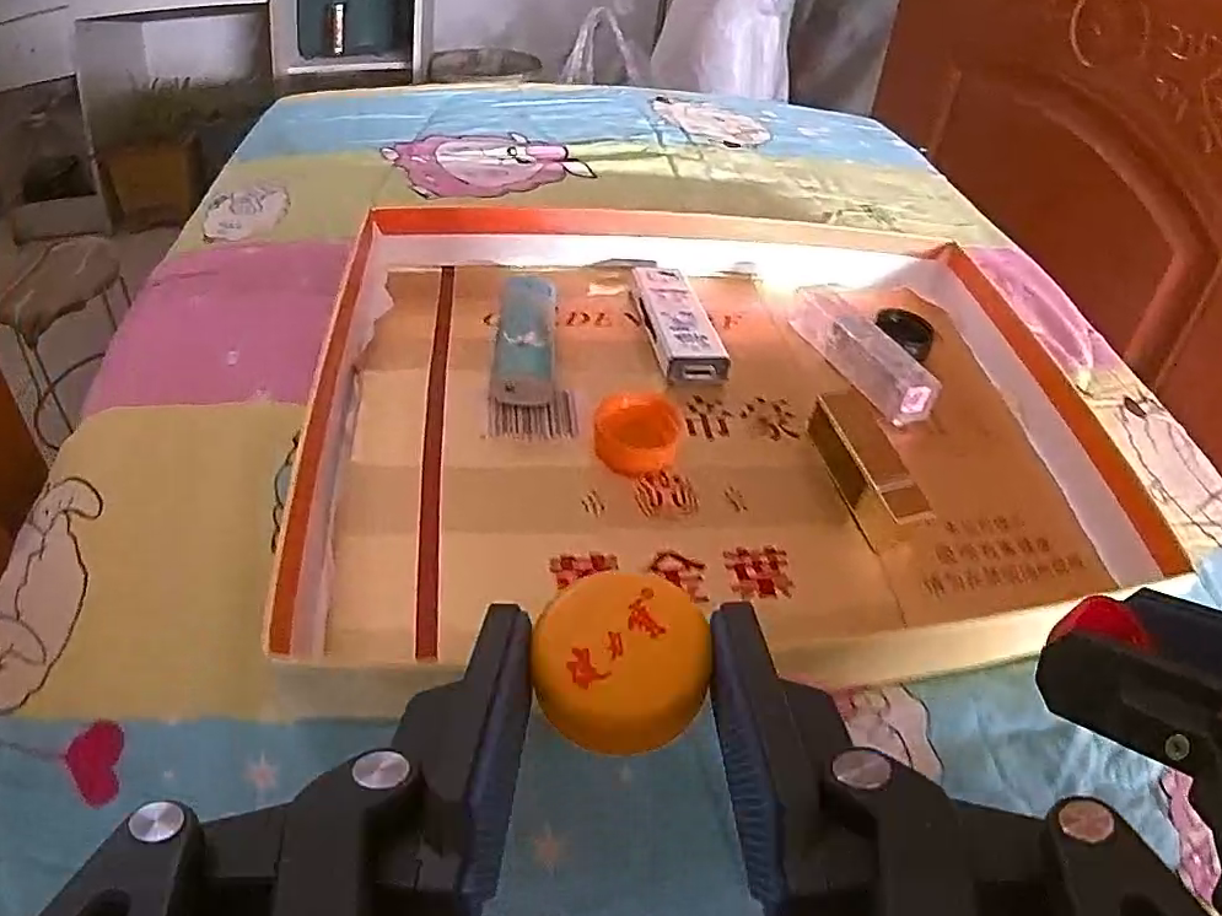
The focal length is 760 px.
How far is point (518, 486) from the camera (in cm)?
24.6
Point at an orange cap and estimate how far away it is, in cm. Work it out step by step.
Position in the image: (635, 430)
Edge pixels: (591, 436), (681, 436)
Span in pixels = 681 - 591 = 90 px
Actual span ≈ 3.2 cm
Distance = focal length * actual span / span in pixels = 760 * 3.2 / 90 = 27.0 cm
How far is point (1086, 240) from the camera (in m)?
0.671
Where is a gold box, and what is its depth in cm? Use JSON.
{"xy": [866, 464], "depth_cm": 25.0}
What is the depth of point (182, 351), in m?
0.280
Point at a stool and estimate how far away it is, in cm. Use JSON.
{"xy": [62, 298], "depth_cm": 91.7}
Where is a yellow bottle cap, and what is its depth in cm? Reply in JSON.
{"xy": [620, 675], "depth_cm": 11.0}
